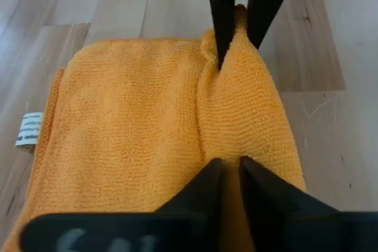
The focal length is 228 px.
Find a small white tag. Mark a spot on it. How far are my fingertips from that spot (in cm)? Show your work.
Where the fingertips would meet: pixel (229, 167), depth ≈ 11.0 cm
Small white tag: pixel (30, 131), depth ≈ 12.4 cm
Ahead = object depth − fingertip depth = 12.4 − 11.0 = 1.4 cm
Right of the fingertips ≈ -10.9 cm
Down from the fingertips ≈ -1.7 cm
Total distance = √(ahead² + right² + down²) = √(1.4² + (-10.9)² + (-1.7)²) = 11.1 cm
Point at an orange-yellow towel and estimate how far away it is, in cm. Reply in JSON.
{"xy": [137, 119], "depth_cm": 11.9}
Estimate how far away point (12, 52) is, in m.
0.165
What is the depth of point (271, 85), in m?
0.106
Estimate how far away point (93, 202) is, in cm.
10.6
